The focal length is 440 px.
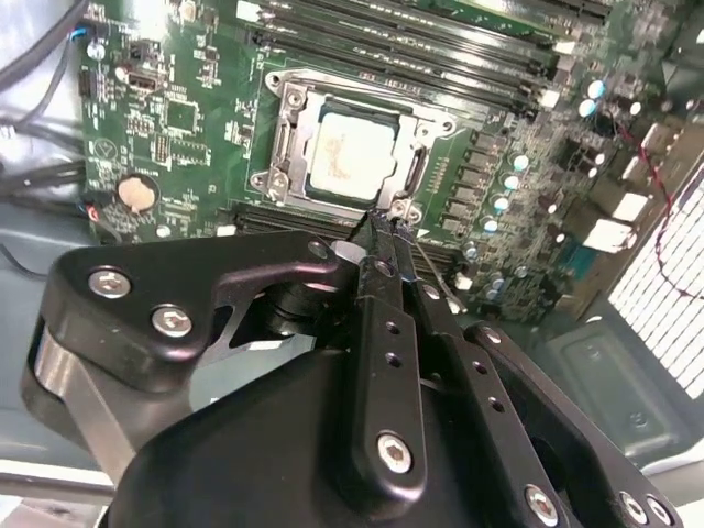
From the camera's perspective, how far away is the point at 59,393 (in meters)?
0.072

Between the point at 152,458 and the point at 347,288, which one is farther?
the point at 347,288

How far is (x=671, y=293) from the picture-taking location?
21.2 cm

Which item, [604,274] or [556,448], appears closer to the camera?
[556,448]

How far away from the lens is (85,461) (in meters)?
0.151

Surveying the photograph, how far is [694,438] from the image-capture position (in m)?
0.178

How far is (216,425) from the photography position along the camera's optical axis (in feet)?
0.200

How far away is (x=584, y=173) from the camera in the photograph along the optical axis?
9.51 inches

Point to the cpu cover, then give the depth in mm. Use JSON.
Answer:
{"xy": [424, 131], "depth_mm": 232}

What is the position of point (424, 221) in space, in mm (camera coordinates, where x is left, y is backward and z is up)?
(-45, -266, 25)

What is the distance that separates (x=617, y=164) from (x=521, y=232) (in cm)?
6.3

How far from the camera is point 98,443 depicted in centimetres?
6.6

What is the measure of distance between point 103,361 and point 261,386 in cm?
2.4

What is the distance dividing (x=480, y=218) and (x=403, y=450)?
8.66 inches

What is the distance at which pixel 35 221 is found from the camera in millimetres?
268

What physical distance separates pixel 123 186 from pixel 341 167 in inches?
4.86

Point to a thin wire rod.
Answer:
[440, 279]

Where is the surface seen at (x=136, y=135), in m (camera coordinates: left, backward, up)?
(0.116, -0.236, 0.069)

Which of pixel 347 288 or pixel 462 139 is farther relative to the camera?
pixel 462 139
